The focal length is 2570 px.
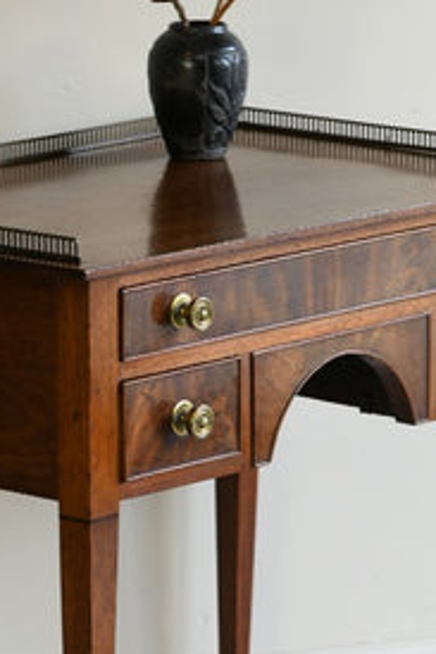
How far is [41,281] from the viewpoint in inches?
109

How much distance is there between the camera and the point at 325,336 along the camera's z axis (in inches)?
119

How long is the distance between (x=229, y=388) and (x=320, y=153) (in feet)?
1.86

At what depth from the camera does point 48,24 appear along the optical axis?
140 inches

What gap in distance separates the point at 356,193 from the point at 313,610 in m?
0.93

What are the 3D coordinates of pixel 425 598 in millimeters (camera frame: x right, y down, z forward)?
(315, 413, 3902)

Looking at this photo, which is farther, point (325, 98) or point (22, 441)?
point (325, 98)

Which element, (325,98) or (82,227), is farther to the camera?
(325,98)

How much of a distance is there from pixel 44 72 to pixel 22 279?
81 cm

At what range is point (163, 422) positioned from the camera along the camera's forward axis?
2.84 meters

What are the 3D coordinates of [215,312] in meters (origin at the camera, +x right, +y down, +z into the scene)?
(0.00, -0.02, 2.88)

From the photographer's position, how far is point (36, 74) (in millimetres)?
3547

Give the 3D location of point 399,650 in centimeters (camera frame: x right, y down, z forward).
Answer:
(27, 49, 388)

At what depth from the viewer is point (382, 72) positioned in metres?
3.74

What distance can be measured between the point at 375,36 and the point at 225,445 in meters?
1.01

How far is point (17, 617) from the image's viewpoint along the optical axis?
3641mm

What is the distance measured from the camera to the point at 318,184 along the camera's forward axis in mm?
3168

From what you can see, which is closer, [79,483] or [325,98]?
[79,483]

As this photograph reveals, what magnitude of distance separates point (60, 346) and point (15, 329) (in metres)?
0.08

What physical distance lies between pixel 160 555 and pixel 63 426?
3.22 feet

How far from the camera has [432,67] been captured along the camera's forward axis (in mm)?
3775
